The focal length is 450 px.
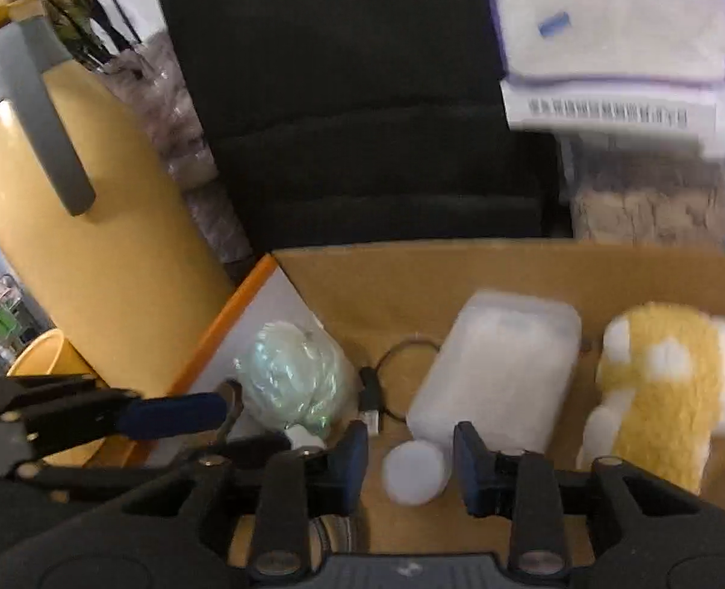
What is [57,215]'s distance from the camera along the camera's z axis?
220mm

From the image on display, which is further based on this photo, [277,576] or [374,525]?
[374,525]

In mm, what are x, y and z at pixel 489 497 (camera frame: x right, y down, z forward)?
(27, 45, 89)

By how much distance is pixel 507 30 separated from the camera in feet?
0.49

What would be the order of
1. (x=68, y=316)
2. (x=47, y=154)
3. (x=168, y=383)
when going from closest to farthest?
(x=47, y=154), (x=68, y=316), (x=168, y=383)

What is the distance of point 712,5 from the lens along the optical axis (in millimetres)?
100

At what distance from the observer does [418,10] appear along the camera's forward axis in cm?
20.0

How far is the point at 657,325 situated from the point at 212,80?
31.8 centimetres

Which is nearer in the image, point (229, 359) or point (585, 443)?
point (585, 443)

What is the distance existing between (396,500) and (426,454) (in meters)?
0.03

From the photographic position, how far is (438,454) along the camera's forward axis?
7.38 inches

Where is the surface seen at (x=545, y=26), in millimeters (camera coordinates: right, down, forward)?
(67, -105, 140)

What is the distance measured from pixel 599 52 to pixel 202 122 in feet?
0.93

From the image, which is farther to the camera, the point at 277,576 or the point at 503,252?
the point at 503,252

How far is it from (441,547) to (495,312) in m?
0.12

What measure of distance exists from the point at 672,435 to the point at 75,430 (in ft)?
0.75

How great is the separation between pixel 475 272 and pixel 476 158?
0.237 ft

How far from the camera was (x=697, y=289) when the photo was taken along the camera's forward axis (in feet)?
0.55

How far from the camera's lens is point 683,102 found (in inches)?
5.13

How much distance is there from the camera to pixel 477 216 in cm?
27.0

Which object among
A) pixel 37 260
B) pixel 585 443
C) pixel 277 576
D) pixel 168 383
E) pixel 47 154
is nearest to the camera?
pixel 277 576

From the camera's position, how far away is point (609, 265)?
0.614 ft

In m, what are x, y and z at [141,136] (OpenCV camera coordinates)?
(-0.155, -0.110, 0.270)
